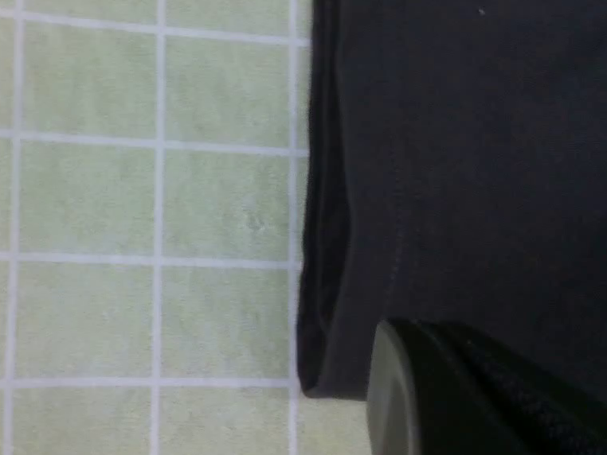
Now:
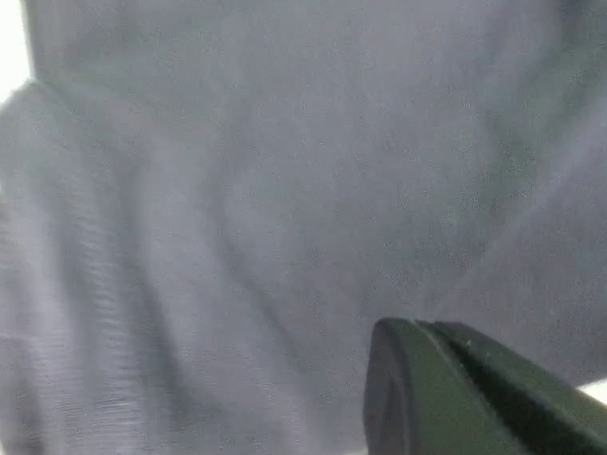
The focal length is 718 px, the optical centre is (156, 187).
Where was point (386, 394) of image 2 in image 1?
on the gripper
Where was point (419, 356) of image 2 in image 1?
on the gripper
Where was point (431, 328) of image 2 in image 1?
on the gripper
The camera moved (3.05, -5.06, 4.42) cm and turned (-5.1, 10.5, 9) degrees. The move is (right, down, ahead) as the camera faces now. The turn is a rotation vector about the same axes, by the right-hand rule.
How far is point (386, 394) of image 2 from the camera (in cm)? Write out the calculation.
Match in image 1: it moves with the camera, so can't triangulate
Estimated depth: about 10.3 cm
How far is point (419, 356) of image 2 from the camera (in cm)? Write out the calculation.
Match in image 1: it moves with the camera, so can't triangulate
Estimated depth: about 10.0 cm
